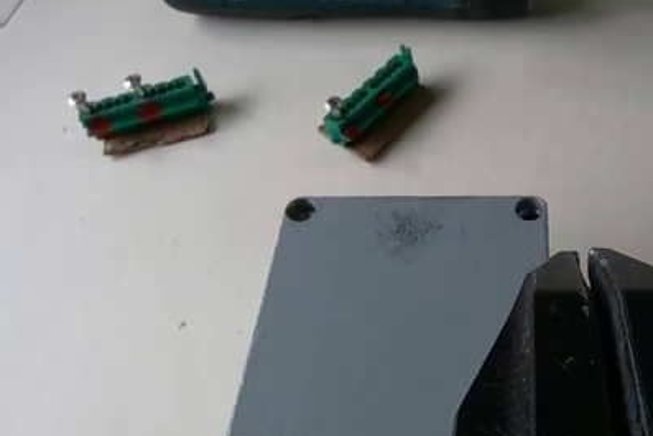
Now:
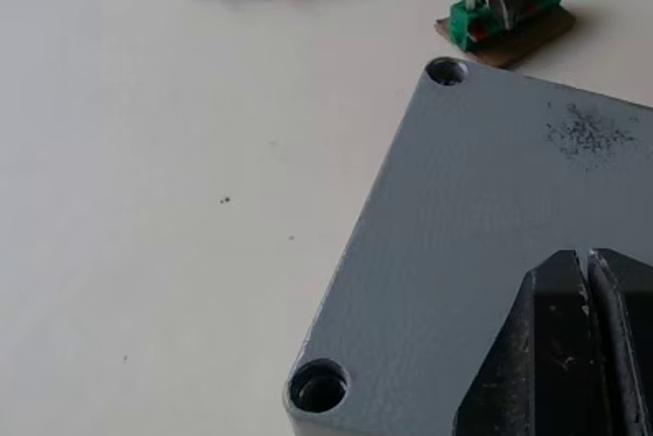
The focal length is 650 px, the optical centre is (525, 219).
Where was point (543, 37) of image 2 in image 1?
[410, 115]
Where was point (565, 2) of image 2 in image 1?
[422, 80]
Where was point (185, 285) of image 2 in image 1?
[161, 400]
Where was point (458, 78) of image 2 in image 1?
[311, 209]
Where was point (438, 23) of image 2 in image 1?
[320, 129]
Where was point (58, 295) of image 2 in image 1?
[67, 432]
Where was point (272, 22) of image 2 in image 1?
[187, 163]
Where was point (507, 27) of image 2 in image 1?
[373, 120]
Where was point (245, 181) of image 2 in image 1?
[191, 305]
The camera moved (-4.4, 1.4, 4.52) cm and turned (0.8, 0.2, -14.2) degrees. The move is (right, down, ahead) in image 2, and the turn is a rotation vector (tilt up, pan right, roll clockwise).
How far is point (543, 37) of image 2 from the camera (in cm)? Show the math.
Same point in image 1: (410, 115)
Lens distortion: small
Corrected for the turn = (410, 115) rotated by (-0.8, -0.2, 14.2) degrees = (436, 99)
Shift in x = 436 - 543 = -107 px
Pixels from centre = 436 - 525 = -89 px
Depth = (focal length * move right - pixels from centre * move ahead) / shift = (650 * (-4.4) - (-89) * 4.52) / (-107) = (-2860 - (-402.28)) / (-107) = -2457.72 / (-107) = 23.0 cm
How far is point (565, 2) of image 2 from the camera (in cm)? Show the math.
Same point in image 1: (422, 80)
Lens distortion: small
Corrected for the turn = (422, 80) rotated by (-0.8, -0.2, 14.2) degrees = (456, 68)
Shift in x = 456 - 565 = -109 px
Pixels from centre = 456 - 525 = -69 px
Depth = (focal length * move right - pixels from centre * move ahead) / shift = (650 * (-4.4) - (-69) * 4.52) / (-109) = (-2860 - (-311.88)) / (-109) = -2548.12 / (-109) = 23.4 cm
